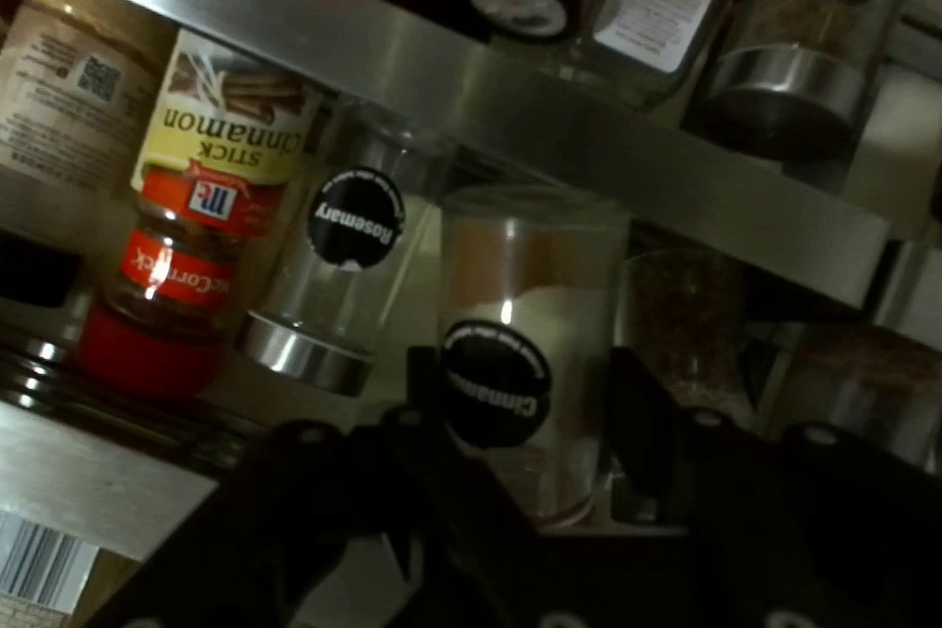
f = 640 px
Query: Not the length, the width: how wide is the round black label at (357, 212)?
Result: 2.8 cm
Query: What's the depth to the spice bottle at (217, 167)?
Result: 18.1 cm
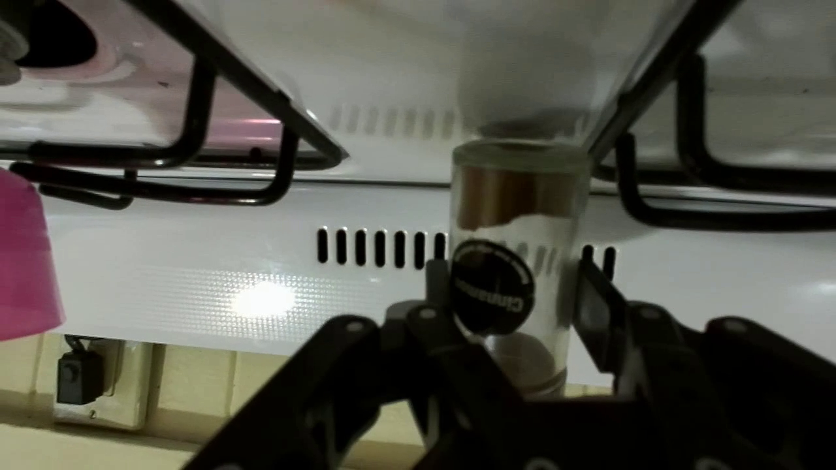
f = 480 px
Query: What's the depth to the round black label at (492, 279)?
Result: 14.2 cm
